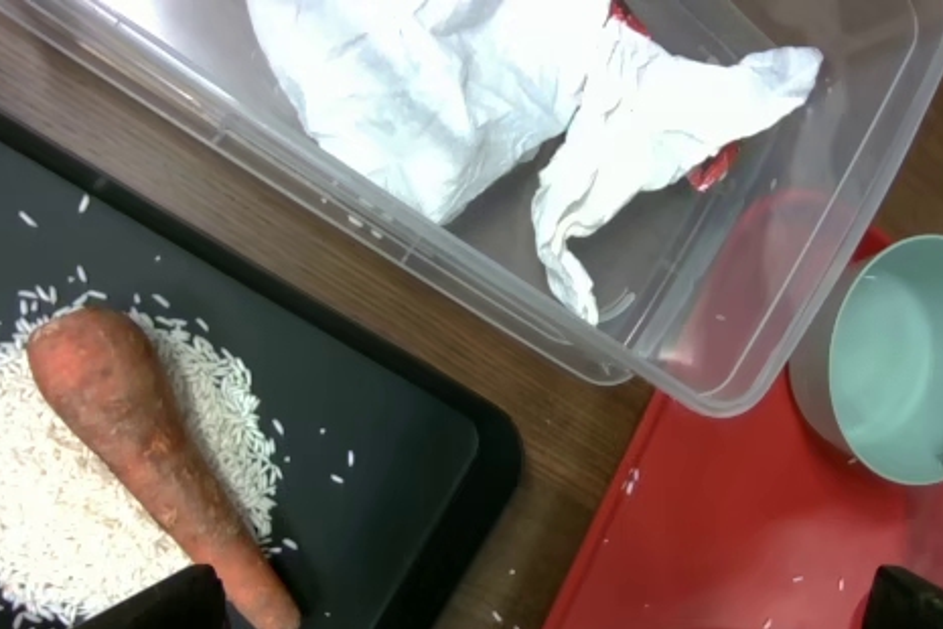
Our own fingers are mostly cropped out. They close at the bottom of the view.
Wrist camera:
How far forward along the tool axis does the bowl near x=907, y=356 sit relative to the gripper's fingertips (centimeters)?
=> Approx. 26 centimeters
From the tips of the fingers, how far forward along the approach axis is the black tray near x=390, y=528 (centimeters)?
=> Approx. 16 centimeters
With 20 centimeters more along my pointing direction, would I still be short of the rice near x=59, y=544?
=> No
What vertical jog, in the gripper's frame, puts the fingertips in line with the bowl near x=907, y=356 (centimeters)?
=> 8 centimeters down
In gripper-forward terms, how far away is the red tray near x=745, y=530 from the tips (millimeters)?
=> Approx. 199 millimeters
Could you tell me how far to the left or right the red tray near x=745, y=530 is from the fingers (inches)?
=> 4 inches right
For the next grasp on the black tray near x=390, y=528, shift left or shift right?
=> Left
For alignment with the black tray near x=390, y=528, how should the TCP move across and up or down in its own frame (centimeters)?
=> 7 centimeters left / 12 centimeters down
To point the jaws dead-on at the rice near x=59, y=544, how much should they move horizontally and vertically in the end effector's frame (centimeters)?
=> 19 centimeters left / 10 centimeters down
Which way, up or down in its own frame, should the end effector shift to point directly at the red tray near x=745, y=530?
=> Down
